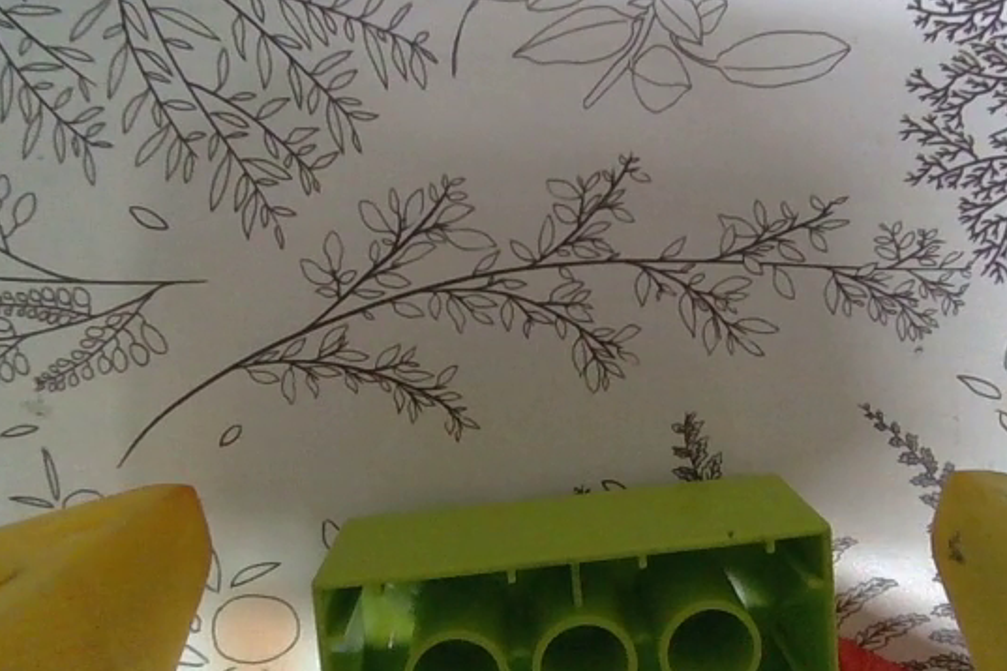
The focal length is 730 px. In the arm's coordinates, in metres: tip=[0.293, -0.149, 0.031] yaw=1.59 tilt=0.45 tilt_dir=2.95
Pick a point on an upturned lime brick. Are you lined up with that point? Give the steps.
Upturned lime brick: pixel (580, 604)
Going straight down, the gripper lands at: (563, 494)
Error right in the picture ≈ 0.001 m
Error up in the picture ≈ -0.011 m
Picture right, in the arm's axes = (cos(yaw), sin(yaw)) = (cos(1.59), sin(1.59)) = (-0.019, 1.000)
Picture up, in the arm's axes = (-sin(yaw), cos(yaw)) = (-1.000, -0.019)
Move = error right * picture right + error up * picture up = 0.001 * (-0.019, 1.000) + (-0.011) * (-1.000, -0.019) = (0.011, 0.001) m
Goal = tip + move = (0.293, -0.149) + (0.011, 0.001) = (0.304, -0.148) m
Length of the move = sqrt(0.011^2 + 0.001^2) = 0.011 m
Lined up (within 0.02 m)? 0.011 < 0.02, so yes
